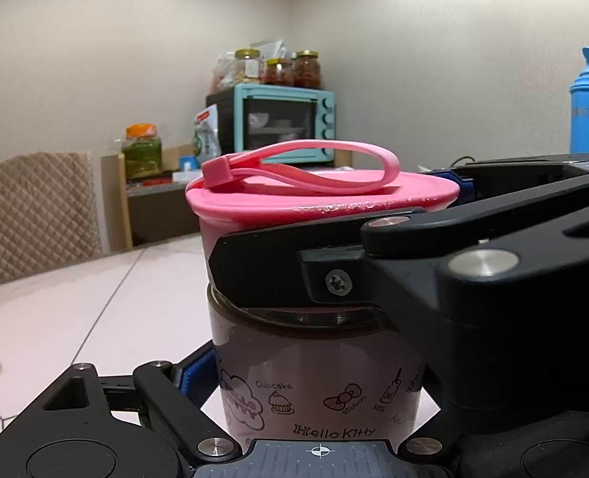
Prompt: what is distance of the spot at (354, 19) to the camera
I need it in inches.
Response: approximately 47.0 inches

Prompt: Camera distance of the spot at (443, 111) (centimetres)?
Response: approximately 100.8 centimetres

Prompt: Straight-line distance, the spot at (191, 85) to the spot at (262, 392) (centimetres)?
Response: approximately 139.3 centimetres

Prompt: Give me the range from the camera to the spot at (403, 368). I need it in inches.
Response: approximately 3.5 inches

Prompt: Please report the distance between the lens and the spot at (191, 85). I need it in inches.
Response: approximately 49.6 inches

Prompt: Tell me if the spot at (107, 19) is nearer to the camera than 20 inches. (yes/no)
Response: no

